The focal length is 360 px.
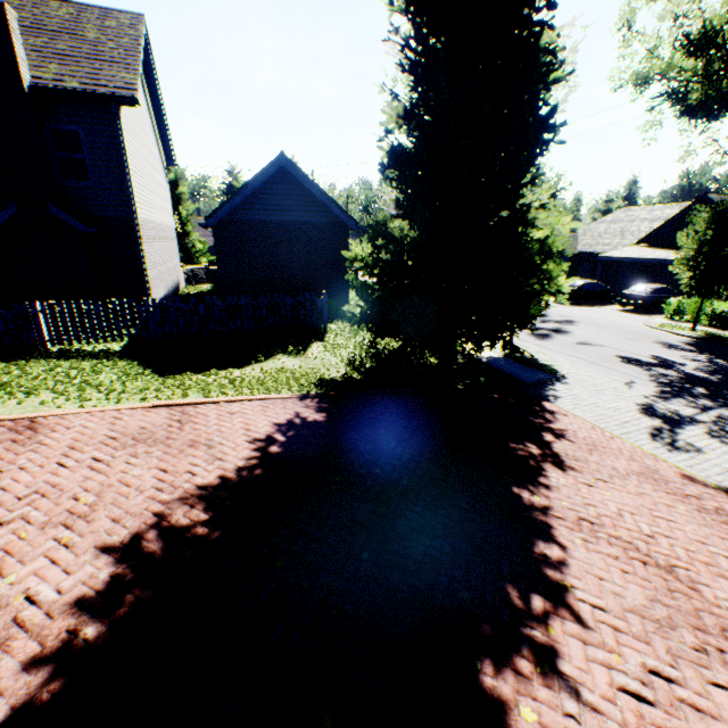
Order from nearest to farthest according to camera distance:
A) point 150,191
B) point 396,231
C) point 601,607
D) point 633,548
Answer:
point 601,607 < point 633,548 < point 150,191 < point 396,231

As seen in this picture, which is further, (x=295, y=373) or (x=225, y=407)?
(x=295, y=373)

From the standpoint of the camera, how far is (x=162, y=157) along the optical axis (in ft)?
63.4

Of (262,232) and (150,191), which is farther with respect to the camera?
(150,191)

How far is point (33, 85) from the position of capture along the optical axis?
10.4 m

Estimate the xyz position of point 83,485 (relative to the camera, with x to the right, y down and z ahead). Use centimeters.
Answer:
(-387, 167, 502)

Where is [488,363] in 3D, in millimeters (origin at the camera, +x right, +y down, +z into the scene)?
(4569, -21, 13352)

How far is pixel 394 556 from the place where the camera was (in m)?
4.33

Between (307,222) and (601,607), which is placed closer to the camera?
(601,607)

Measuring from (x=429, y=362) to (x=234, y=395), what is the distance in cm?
688

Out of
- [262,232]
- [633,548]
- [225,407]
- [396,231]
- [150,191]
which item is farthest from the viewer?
[396,231]

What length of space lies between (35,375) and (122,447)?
4.39 m

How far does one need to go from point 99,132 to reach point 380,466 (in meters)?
13.5

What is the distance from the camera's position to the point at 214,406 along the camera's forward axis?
7766 millimetres

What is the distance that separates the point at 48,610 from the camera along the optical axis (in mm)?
3350

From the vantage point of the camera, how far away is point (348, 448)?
662 centimetres

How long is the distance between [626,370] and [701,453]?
580cm

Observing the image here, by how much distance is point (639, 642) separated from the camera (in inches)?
144

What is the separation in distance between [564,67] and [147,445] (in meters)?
12.9

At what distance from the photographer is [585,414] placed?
9633mm

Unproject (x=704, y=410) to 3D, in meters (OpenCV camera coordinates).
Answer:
(9.26, 1.25, 9.90)

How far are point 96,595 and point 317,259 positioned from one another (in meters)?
13.1

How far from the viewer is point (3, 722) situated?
257 cm
